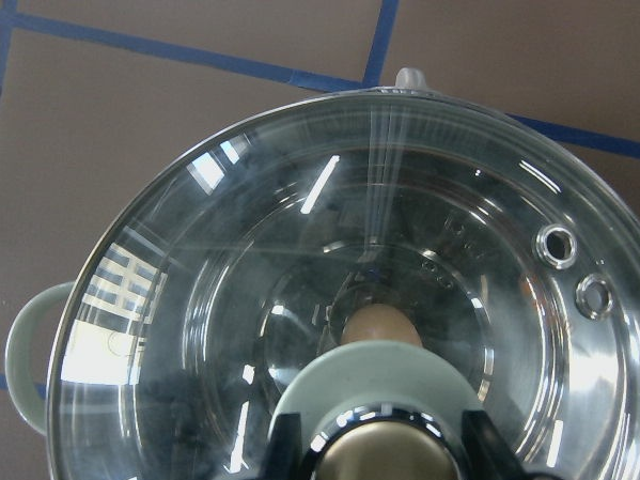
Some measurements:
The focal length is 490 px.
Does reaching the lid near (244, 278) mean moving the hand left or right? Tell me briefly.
For alignment with the lid near (244, 278), the direction of travel is left.
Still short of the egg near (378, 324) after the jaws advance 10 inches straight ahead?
no
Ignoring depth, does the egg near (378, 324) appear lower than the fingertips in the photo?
No.
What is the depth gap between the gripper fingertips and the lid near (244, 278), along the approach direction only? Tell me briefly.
Looking down the gripper's axis, the fingertips are behind the lid near (244, 278) by 0.103 meters.
